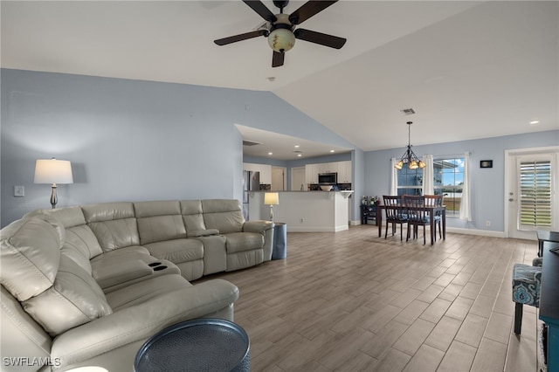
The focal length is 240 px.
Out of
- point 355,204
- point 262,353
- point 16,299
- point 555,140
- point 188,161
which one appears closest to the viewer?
point 16,299

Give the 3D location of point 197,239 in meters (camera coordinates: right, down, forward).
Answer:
(-1.06, 0.70, 3.18)

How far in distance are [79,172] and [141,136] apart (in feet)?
2.98

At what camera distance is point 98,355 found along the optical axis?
0.94m

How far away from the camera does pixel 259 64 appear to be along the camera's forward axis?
3537 mm

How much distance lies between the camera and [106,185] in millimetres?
3387

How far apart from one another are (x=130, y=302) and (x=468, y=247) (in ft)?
18.5

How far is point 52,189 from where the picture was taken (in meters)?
2.89

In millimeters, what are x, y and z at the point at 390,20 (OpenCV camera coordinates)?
(1244, -1849, 2736)

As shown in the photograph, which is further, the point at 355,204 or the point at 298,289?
the point at 355,204

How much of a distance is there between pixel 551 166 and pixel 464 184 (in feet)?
5.00

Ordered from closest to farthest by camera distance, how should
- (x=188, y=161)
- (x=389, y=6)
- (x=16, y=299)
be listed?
(x=16, y=299) < (x=389, y=6) < (x=188, y=161)

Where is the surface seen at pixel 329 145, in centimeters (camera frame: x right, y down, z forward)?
(138, -112, 673)

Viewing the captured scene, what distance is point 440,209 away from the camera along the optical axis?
523 cm

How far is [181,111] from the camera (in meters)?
3.99

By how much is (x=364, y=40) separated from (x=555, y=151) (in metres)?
5.22

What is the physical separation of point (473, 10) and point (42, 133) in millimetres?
5185

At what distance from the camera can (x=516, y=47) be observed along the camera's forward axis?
3.12 metres

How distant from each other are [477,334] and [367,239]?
3.53 metres

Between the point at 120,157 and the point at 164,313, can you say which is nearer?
the point at 164,313

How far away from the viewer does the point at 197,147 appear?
164 inches

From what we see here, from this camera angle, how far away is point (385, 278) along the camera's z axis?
3.15m

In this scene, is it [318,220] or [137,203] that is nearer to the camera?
[137,203]
